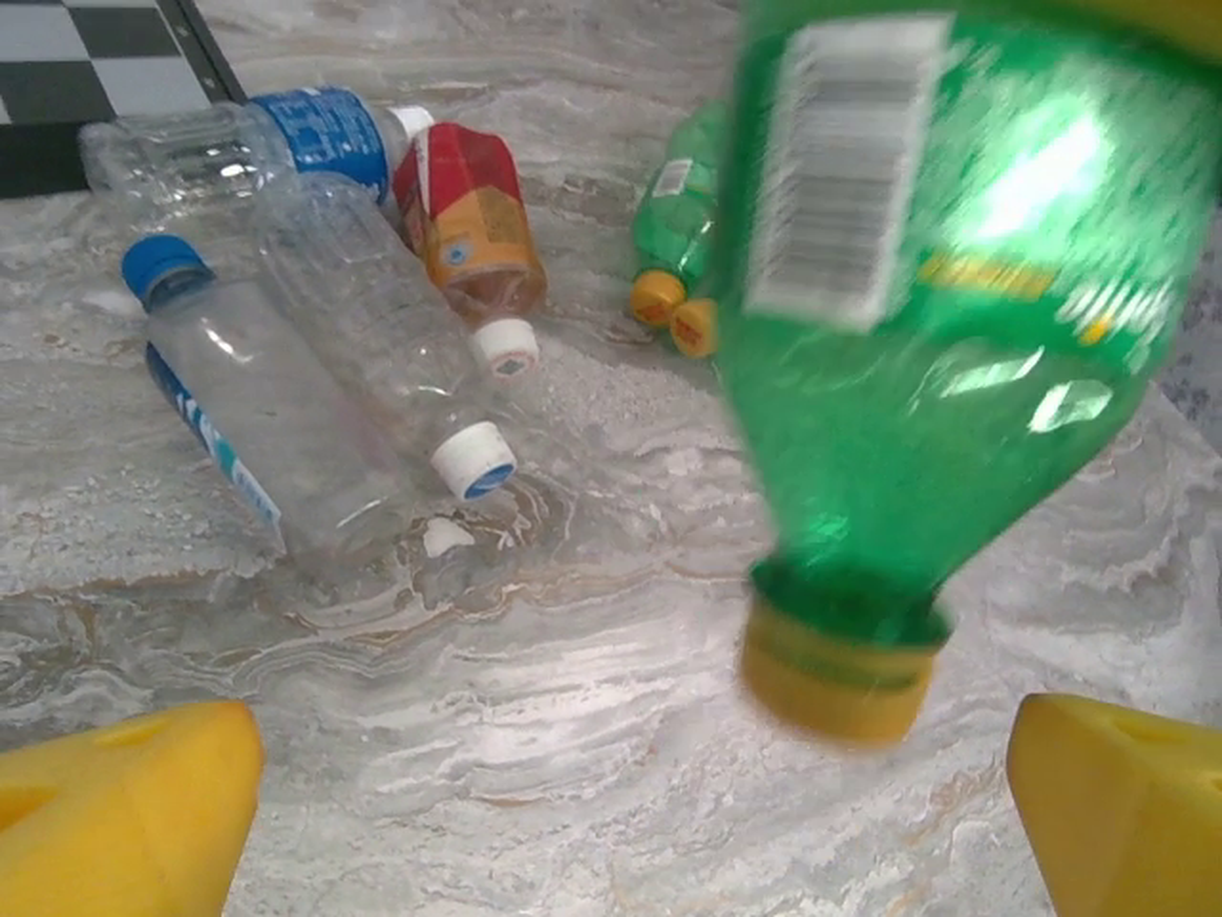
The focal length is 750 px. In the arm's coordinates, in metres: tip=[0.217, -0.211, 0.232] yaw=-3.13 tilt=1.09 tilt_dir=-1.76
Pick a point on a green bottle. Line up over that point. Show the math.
Green bottle: pixel (898, 363)
Going straight down, the gripper lands at: (420, 889)
Offset right in the picture ≈ 0.018 m
Offset up in the picture ≈ 0.036 m
Picture right, in the arm's axes = (cos(yaw), sin(yaw)) = (cos(-3.13), sin(-3.13)) = (-1.000, -0.012)
Picture up, in the arm's axes = (-sin(yaw), cos(yaw)) = (0.012, -1.000)
Move = offset right × picture right + offset up × picture up = 0.018 × (-1.000, -0.012) + 0.036 × (0.012, -1.000) = (-0.018, -0.036) m
Target = tip + move = (0.217, -0.211) + (-0.018, -0.036) = (0.199, -0.247) m
Length of the move = √((-0.018)² + (-0.036)²) = 0.040 m
Already lined up (within 0.02 m)? 0.040 ≥ 0.02, so no
